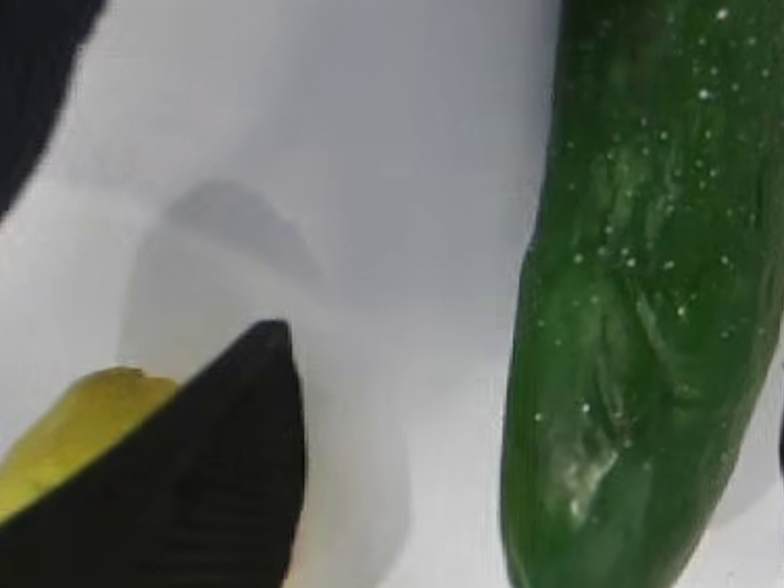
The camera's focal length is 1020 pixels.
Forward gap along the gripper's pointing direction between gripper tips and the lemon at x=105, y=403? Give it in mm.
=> approximately 56mm
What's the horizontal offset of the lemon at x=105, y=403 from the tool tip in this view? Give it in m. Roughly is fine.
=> left 0.08m
